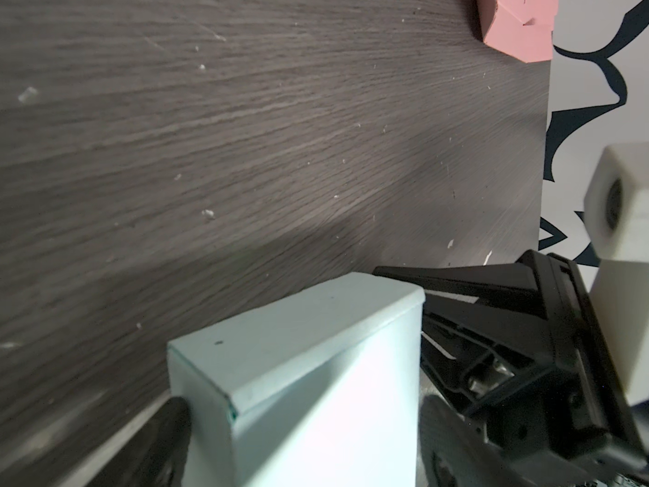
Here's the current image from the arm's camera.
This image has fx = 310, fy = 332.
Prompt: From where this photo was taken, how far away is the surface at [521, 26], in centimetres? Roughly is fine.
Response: ~34 cm

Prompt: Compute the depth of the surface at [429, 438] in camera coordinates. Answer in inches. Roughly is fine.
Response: ~3 in

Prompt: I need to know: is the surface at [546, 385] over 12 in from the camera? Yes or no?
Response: No

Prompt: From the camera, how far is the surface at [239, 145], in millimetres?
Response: ~111 mm

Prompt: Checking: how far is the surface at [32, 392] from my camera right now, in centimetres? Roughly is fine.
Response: ~8 cm

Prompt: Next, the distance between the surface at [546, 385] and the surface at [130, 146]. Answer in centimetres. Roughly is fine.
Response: ~18 cm

